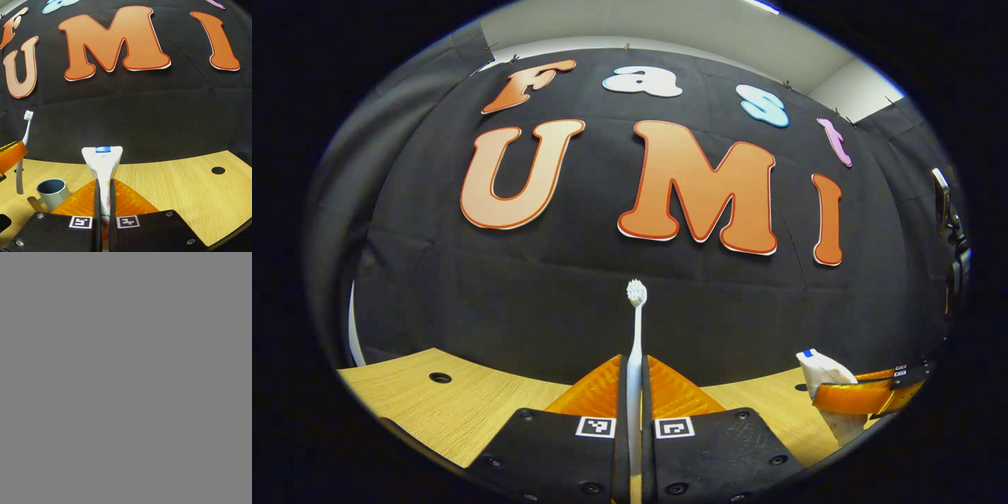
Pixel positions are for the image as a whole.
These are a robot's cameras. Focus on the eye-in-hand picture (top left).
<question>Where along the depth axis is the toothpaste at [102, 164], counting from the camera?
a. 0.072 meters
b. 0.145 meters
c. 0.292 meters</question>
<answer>b</answer>
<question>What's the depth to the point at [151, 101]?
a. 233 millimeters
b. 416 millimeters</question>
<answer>b</answer>
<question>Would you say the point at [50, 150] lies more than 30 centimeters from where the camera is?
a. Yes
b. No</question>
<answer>a</answer>
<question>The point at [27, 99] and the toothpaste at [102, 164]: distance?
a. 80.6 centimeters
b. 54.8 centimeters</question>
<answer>b</answer>
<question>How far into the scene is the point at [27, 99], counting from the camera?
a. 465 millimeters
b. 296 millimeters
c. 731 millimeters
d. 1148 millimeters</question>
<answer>a</answer>
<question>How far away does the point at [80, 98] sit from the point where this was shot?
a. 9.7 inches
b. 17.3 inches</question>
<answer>b</answer>
